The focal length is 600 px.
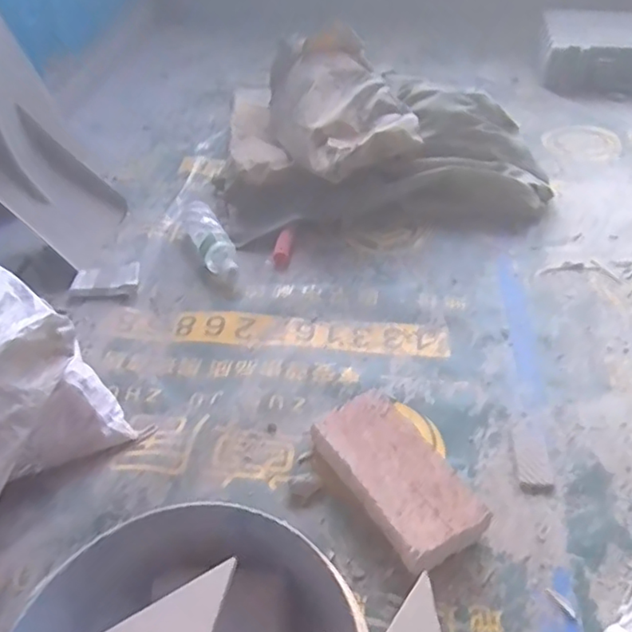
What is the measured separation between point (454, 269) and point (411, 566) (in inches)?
21.84

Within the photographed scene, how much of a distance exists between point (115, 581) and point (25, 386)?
1.135 ft

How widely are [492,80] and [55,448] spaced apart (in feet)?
4.399

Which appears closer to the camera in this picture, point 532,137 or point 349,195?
point 349,195

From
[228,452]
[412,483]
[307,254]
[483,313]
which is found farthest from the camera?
[307,254]

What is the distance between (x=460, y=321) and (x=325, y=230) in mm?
289

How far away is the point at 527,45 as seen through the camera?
1.676 meters

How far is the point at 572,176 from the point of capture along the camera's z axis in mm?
1222

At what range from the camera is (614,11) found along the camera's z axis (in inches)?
63.69

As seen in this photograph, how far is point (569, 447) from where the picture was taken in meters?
0.762

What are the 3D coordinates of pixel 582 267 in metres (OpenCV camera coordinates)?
(0.453, -0.082, 1.012)

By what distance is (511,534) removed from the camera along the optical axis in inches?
27.04

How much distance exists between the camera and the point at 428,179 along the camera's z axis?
1.108m

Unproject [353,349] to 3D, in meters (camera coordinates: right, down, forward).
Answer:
(0.057, 0.051, 0.899)

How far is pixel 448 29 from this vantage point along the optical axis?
67.56 inches

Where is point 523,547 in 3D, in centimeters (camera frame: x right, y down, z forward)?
(23.5, 26.3, 67.6)

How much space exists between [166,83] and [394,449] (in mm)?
1231

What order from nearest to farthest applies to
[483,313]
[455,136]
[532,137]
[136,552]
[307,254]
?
[136,552], [483,313], [307,254], [455,136], [532,137]

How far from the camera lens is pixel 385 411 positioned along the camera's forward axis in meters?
0.760

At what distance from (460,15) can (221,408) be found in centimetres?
143.9

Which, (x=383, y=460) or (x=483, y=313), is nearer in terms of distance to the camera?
(x=383, y=460)

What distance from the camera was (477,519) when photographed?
0.643 meters

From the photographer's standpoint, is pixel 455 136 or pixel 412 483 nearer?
pixel 412 483
